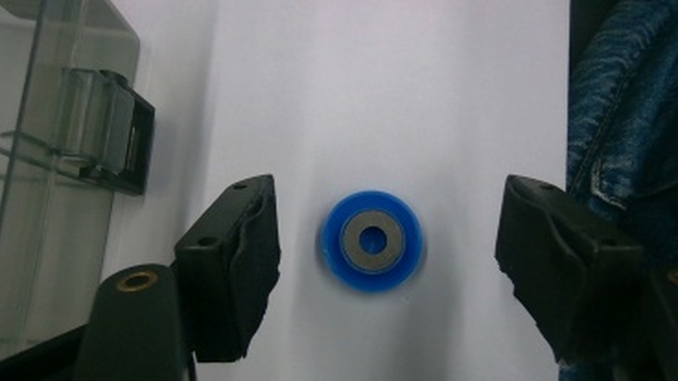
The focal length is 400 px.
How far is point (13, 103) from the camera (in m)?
0.120
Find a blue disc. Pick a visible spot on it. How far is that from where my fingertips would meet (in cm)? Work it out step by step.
Where the fingertips would meet: pixel (380, 203), depth ≈ 10.8 cm
Blue disc: pixel (373, 253), depth ≈ 11.8 cm
Ahead = object depth - fingertip depth = 11.8 - 10.8 = 1.0 cm
Right of the fingertips ≈ -0.2 cm
Down from the fingertips ≈ 1.4 cm
Total distance = √(ahead² + right² + down²) = √(1.0² + (-0.2)² + 1.4²) = 1.7 cm
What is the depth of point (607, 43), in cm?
22.0
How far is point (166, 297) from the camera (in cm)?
6.5
